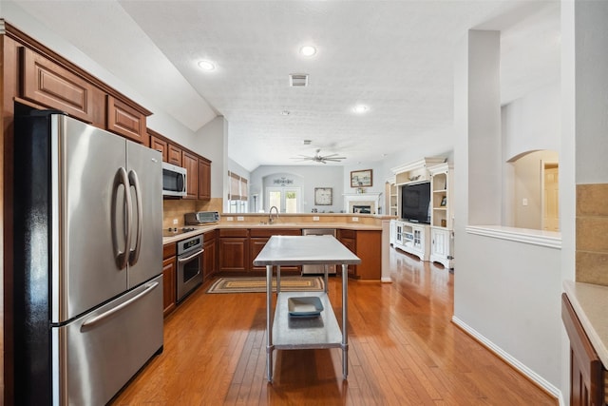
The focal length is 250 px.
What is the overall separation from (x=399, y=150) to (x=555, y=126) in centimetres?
417

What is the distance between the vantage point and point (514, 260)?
1.90 m

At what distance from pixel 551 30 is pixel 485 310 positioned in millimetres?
2628

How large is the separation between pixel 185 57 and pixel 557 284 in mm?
3819

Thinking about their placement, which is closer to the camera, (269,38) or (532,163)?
(269,38)

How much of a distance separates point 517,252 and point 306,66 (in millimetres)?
2737

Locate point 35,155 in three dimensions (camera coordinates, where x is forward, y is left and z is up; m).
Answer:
(1.23, 1.31, 0.23)

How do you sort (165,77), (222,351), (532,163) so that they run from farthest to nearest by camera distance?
(532,163)
(165,77)
(222,351)

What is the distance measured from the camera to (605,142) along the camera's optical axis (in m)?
1.29

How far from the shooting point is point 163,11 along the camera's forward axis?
2.14m

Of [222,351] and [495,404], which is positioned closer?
[495,404]

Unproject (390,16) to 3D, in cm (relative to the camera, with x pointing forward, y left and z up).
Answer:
(217, -75, 160)

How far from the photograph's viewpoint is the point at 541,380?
5.50 ft

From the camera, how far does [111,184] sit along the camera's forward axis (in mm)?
1521

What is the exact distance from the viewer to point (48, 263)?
1227mm

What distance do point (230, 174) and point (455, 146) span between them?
5678 mm

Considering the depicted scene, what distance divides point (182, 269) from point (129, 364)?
4.53 ft

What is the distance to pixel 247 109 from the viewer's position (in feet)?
14.2

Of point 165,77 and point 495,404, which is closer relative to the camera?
point 495,404

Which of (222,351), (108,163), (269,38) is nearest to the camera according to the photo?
(108,163)

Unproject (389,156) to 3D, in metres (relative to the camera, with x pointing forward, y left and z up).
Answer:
(8.24, -2.81, 1.52)

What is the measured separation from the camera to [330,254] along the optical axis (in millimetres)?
1851

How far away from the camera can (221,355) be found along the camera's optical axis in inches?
79.9
